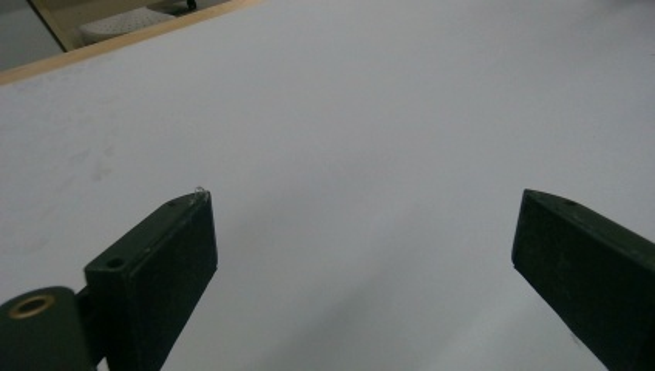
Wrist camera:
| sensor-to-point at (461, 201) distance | 7.4in |
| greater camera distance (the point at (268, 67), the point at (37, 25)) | the point at (37, 25) |
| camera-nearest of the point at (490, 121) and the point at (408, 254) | the point at (408, 254) |
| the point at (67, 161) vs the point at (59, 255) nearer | the point at (59, 255) |
